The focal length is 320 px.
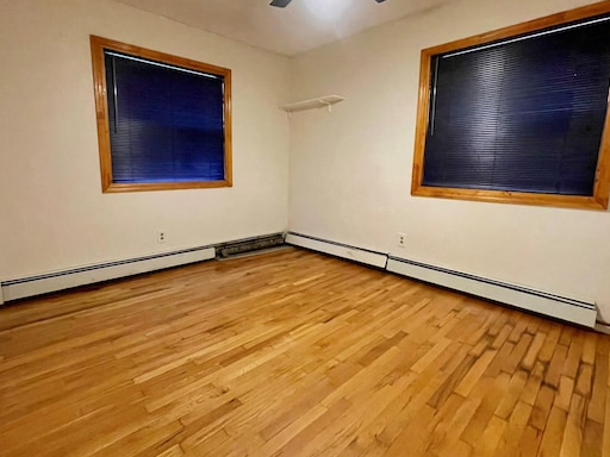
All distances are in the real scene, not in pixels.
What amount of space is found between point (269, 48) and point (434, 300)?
11.4 feet

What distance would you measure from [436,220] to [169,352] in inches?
102

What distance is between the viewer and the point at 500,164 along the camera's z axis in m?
2.79

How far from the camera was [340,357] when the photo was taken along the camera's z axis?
2.01 metres

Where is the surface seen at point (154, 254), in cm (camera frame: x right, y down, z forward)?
(-162, 27, 338)

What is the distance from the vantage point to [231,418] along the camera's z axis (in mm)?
1514

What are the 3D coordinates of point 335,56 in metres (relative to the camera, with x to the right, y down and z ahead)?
(0.36, -2.08, 3.76)

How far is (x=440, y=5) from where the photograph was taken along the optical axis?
287 cm

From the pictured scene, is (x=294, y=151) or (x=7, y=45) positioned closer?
(x=7, y=45)

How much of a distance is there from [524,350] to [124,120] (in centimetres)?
380

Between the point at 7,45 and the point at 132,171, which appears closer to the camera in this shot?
the point at 7,45

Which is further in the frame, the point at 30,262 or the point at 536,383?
the point at 30,262

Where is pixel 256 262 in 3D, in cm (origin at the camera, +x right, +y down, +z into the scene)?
(-58, 40, 383)

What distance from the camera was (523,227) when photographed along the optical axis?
2.68 m

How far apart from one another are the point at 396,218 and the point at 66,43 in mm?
3457

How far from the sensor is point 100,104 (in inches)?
111

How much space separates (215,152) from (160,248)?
1278 mm

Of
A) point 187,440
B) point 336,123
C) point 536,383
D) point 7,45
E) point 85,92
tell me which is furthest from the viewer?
point 336,123

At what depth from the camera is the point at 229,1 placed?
280 cm

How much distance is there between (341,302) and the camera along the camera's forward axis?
2784mm

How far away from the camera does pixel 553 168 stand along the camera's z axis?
254 cm

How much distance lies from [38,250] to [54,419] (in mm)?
1797

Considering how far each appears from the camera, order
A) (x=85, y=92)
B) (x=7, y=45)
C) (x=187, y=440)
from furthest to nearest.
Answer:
(x=85, y=92)
(x=7, y=45)
(x=187, y=440)
